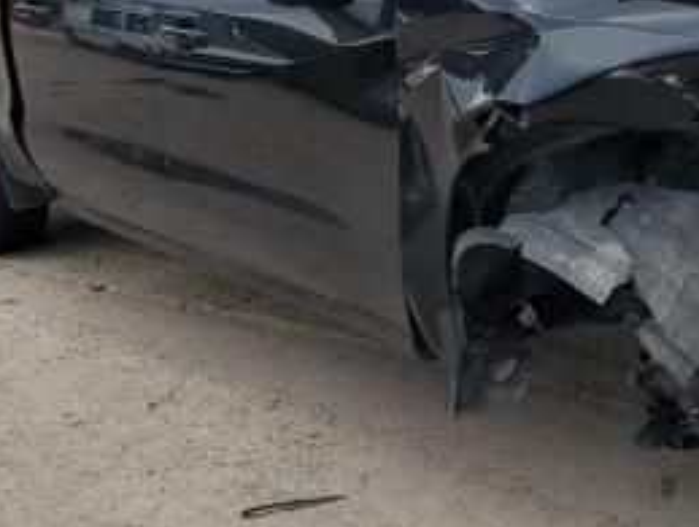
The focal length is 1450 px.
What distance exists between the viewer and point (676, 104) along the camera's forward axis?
2.73 m

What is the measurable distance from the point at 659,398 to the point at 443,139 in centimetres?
75

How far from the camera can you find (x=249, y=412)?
4.53 m

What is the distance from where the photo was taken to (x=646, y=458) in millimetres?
3946

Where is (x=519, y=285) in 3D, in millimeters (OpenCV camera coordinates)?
(382, 50, 3266)

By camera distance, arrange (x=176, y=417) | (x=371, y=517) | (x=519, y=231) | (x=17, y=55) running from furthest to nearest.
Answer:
(x=17, y=55) → (x=176, y=417) → (x=371, y=517) → (x=519, y=231)

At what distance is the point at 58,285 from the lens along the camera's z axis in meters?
6.00

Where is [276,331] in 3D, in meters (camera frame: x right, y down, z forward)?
(-0.25, 0.23, 5.20)

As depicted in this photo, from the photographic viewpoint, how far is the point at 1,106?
18.7ft

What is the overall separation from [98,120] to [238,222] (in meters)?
0.90

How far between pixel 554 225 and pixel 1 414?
2.30 meters

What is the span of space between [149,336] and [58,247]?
1404 mm

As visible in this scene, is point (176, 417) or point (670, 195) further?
point (176, 417)

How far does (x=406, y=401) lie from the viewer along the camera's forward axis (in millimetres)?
4485

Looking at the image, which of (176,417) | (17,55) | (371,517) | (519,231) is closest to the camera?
(519,231)

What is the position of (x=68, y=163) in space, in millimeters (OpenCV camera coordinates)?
(-981, -358, 5267)

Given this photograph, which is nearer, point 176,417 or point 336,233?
point 336,233

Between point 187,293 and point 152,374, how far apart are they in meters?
0.83

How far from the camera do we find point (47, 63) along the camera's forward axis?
17.1 ft

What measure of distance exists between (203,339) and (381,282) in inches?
64.0

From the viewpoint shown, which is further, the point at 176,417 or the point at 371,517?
the point at 176,417

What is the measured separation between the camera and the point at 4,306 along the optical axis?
580 cm

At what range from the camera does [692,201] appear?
3063 millimetres
